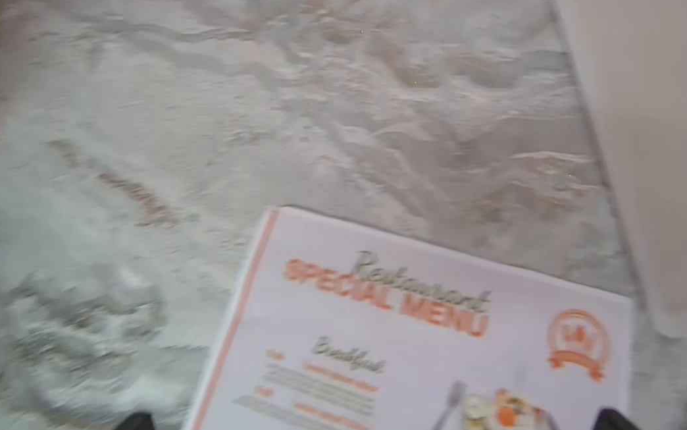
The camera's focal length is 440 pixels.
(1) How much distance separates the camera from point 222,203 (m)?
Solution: 0.289 m.
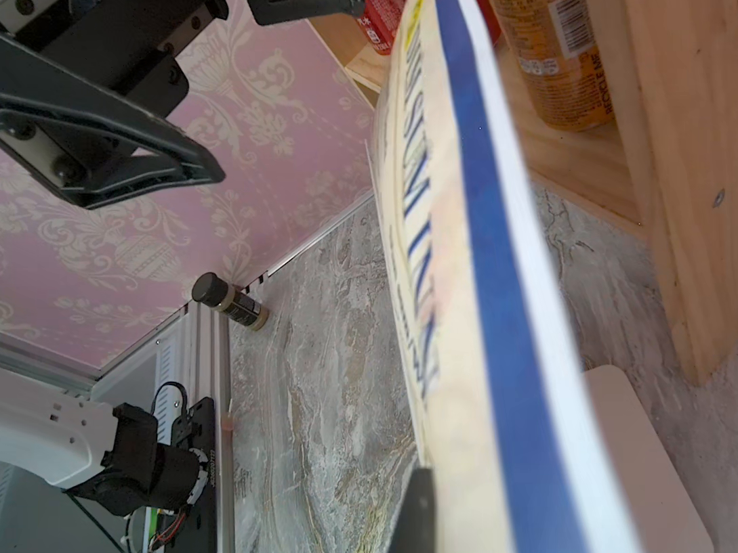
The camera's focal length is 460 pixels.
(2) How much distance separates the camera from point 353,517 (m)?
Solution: 0.489 m.
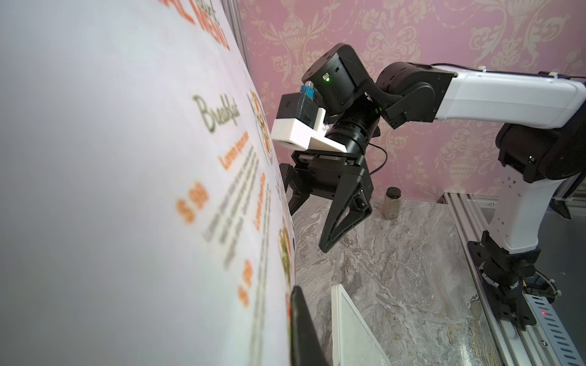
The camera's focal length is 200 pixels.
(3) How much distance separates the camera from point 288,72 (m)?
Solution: 0.720 m.
